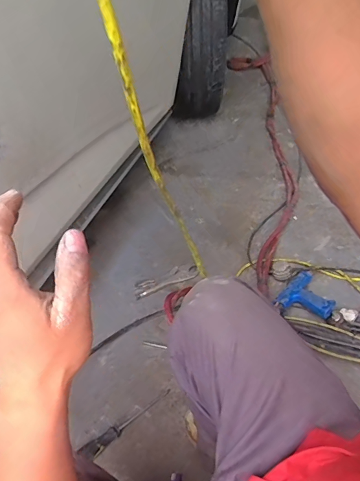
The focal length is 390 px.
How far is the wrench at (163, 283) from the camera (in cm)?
115.8
